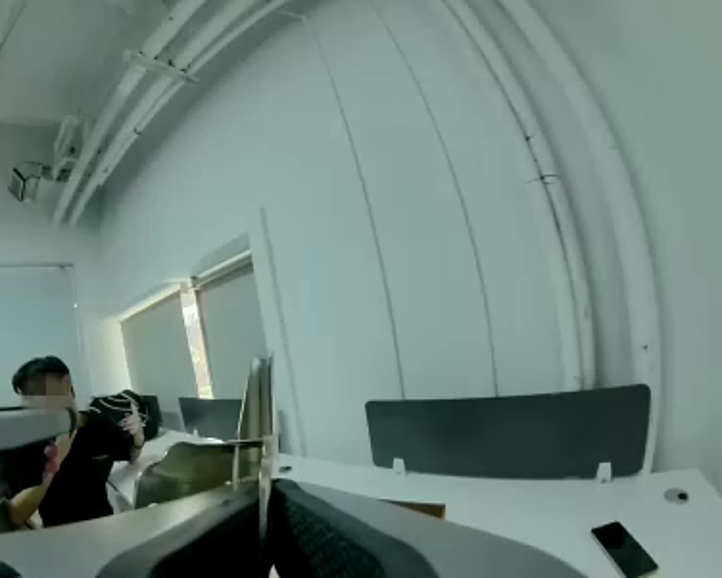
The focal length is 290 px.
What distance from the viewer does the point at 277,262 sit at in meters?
1.223

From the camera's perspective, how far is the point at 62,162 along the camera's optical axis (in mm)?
1506

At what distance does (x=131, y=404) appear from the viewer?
1.506 metres

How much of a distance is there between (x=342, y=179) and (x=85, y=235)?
2859mm

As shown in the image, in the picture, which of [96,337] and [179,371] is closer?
[179,371]

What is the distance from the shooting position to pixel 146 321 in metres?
1.965

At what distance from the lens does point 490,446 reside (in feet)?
2.467

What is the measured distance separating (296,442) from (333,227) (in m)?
0.913

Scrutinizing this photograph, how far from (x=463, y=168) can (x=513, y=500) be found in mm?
948

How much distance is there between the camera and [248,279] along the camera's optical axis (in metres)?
1.531

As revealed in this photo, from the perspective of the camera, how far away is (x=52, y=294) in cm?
171.1

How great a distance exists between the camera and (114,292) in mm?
2019

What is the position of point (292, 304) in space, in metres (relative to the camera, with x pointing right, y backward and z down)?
(-0.279, -1.185, 0.061)

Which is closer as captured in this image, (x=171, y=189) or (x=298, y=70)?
(x=298, y=70)

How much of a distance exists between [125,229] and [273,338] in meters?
1.882

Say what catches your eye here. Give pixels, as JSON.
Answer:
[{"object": "blade", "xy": [260, 411]}]

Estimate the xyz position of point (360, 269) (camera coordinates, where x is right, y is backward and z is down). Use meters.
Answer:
(-0.002, -1.068, -0.069)

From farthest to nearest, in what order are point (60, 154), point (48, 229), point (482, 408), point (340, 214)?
point (48, 229) → point (60, 154) → point (340, 214) → point (482, 408)
